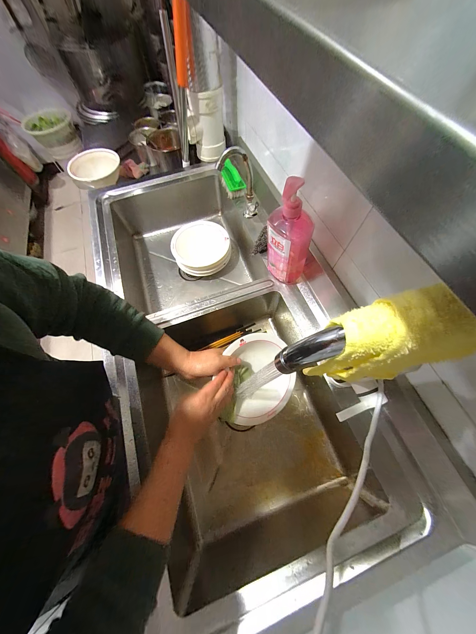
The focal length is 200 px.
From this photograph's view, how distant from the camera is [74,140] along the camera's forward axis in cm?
169.1

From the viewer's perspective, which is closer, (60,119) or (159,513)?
(159,513)

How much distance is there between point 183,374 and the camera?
416mm

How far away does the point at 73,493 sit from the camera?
218mm

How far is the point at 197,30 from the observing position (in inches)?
19.67

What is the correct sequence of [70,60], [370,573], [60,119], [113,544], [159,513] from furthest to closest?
1. [60,119]
2. [70,60]
3. [370,573]
4. [159,513]
5. [113,544]

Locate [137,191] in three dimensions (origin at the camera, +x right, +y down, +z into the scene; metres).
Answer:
(-0.369, -0.463, 0.750)

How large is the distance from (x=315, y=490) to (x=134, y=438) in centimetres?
45.8

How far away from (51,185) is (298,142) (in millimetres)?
2476

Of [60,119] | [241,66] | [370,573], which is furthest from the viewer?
[60,119]

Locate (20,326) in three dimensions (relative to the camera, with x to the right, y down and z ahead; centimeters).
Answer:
(-24.0, 1.1, 22.5)

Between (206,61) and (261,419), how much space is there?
3.053 ft

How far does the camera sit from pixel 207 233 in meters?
0.763

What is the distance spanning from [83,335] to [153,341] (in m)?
0.116

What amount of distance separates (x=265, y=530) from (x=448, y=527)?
336 millimetres

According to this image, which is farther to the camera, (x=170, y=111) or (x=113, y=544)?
(x=170, y=111)

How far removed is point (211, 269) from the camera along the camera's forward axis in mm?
735

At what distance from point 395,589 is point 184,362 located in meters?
0.556

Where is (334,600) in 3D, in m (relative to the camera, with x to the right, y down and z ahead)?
(0.156, 0.457, 0.328)

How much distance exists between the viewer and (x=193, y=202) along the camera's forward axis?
2.755ft

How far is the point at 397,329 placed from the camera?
12.0cm

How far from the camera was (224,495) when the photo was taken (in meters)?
0.524

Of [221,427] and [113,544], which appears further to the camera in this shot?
[221,427]
